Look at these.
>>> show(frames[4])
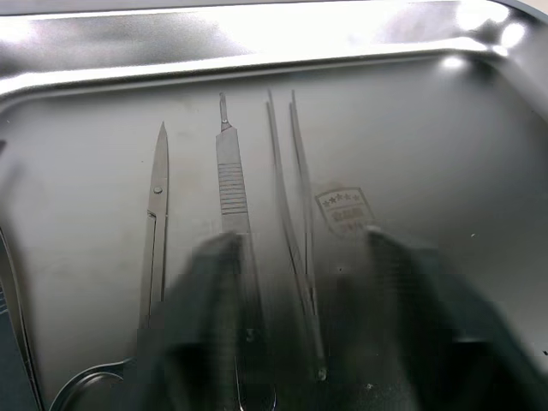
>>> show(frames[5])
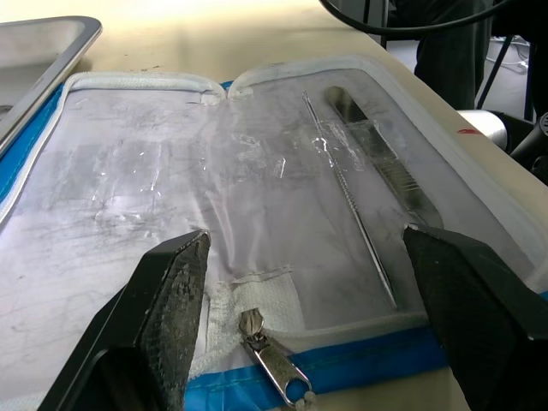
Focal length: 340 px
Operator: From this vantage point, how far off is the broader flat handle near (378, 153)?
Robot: ~13.5cm.
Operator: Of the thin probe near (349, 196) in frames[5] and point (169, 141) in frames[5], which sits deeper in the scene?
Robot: Point (169, 141) in frames[5].
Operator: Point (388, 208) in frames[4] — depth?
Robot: ~12.2cm.
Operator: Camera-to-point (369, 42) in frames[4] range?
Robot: ~16.6cm.
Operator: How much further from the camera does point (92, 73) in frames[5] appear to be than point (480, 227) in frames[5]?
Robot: ~8.3cm.
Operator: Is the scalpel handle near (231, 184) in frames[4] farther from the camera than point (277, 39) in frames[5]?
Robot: Nope.
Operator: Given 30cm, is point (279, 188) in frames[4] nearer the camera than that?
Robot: Yep.
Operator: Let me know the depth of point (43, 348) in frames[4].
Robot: ~8.9cm.
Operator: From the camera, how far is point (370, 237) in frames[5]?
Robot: ~10.6cm.
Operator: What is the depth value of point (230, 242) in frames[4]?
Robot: ~11.1cm.
